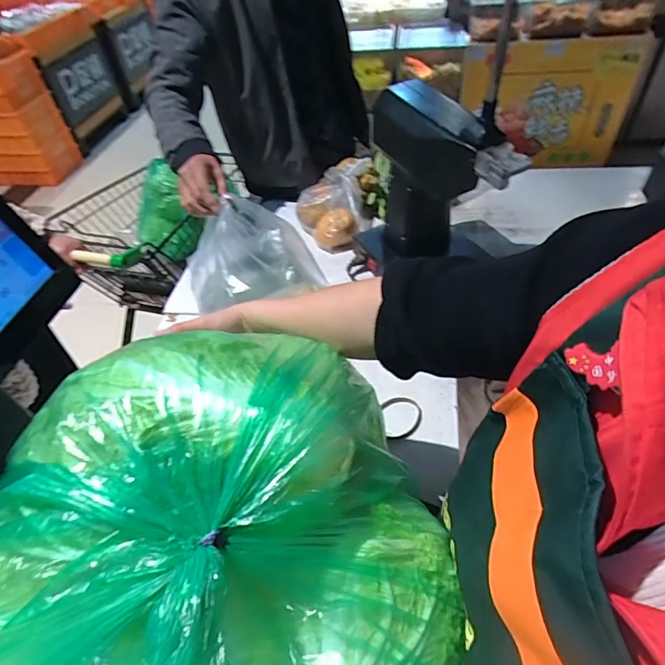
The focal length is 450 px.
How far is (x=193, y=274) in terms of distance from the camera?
32.86 inches

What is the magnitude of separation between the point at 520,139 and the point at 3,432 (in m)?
2.389

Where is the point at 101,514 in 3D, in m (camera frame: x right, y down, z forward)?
(-0.151, 0.119, 0.291)

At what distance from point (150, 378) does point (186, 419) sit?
4.4 centimetres

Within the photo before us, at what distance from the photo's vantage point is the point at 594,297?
0.804ft

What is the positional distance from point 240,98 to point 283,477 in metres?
0.971

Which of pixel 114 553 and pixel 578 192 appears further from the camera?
pixel 578 192

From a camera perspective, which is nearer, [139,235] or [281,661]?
[281,661]

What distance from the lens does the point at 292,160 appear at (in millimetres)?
1145

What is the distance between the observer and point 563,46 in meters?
1.822

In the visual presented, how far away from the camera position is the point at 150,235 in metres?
1.390

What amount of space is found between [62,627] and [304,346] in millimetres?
283

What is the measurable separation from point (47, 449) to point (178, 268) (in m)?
0.948

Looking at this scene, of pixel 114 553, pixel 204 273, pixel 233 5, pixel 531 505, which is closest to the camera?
pixel 531 505

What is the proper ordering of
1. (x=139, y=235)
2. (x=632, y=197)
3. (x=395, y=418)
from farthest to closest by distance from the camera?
1. (x=139, y=235)
2. (x=632, y=197)
3. (x=395, y=418)

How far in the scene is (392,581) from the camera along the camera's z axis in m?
0.312

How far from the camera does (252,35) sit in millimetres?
970

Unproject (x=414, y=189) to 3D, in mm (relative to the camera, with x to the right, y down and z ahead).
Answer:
(153, -268, 835)

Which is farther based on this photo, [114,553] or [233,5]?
[233,5]

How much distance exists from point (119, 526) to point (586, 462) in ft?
0.936

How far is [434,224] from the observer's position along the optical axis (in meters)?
0.872

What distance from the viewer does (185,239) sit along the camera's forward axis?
1281 mm

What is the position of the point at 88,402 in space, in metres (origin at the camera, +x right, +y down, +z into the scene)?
(-0.178, 0.051, 0.325)
